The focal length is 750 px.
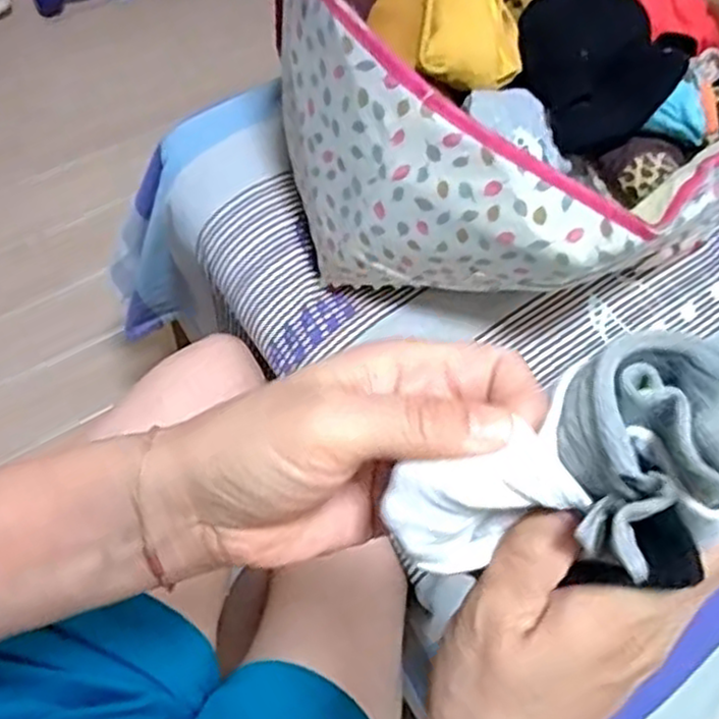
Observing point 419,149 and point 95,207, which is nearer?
point 419,149

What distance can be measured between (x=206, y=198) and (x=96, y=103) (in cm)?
89.6

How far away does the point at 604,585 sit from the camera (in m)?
0.229

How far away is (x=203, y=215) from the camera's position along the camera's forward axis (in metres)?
0.694

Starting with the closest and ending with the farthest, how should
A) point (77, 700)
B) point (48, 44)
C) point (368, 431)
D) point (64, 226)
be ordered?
1. point (368, 431)
2. point (77, 700)
3. point (64, 226)
4. point (48, 44)

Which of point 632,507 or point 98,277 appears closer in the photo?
point 632,507

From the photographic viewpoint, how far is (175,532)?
235mm

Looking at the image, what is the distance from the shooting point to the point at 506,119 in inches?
23.23

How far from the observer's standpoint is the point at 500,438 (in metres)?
0.214

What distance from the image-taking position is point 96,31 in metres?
1.606

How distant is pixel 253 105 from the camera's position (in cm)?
76.8

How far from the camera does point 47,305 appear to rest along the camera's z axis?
132.8 centimetres

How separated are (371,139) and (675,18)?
0.358m

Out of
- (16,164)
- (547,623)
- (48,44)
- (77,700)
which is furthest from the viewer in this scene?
(48,44)

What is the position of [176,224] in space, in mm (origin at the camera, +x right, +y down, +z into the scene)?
(-173, -127, 712)

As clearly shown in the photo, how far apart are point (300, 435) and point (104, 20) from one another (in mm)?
1674

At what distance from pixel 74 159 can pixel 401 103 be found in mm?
1071

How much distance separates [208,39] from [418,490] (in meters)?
1.398

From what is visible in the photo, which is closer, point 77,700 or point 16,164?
point 77,700

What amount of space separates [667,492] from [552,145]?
17.58 inches

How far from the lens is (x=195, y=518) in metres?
0.229

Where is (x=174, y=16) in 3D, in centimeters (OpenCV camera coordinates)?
(-37.1, -68.7, 152.5)

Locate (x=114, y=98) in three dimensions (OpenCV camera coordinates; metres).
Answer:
(-0.466, -0.496, 1.439)
